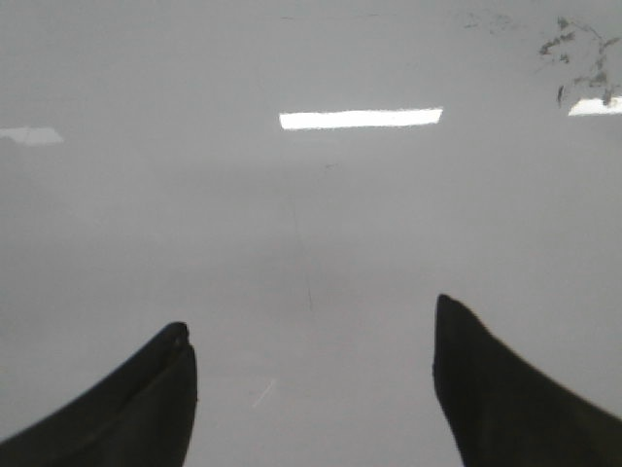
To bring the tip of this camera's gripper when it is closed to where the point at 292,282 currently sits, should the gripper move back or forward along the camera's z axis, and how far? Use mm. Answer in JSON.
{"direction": "forward", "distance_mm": 223}

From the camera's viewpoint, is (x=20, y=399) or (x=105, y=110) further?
(x=20, y=399)

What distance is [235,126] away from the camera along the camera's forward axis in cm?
32.8

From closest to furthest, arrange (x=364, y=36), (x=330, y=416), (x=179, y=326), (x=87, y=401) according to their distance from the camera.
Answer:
(x=87, y=401) → (x=179, y=326) → (x=364, y=36) → (x=330, y=416)

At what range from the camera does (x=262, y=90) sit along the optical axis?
1.072 ft

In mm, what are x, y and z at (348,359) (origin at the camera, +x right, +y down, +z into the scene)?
(29, 98, 345)

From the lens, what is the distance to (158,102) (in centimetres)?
32.9

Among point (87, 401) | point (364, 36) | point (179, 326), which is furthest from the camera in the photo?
point (364, 36)

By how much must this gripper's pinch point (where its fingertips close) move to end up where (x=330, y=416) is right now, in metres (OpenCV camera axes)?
(0.014, 0.110, 0.236)

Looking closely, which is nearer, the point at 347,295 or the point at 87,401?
the point at 87,401

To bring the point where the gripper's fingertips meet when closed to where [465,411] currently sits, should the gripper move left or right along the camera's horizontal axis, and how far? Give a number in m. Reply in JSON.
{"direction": "right", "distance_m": 0.029}

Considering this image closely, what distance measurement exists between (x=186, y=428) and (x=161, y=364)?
0.077ft

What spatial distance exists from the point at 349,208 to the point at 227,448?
0.201 meters

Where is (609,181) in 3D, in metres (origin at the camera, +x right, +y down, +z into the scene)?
(0.203, -0.027, 0.324)

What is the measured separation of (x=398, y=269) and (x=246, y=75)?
0.556 ft

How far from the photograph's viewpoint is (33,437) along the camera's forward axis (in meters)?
0.070

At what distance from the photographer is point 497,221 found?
32.8cm

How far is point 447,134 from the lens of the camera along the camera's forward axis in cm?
32.4

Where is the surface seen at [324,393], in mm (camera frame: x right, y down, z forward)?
(12, 125, 350)

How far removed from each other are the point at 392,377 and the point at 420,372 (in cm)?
2.0

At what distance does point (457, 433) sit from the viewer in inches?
4.08

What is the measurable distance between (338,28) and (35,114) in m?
0.217

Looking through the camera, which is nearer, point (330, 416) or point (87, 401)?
point (87, 401)

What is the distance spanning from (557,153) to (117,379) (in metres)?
0.320

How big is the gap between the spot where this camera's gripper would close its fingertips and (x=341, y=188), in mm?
221

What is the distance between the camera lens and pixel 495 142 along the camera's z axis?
1.064ft

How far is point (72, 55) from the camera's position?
1.074ft
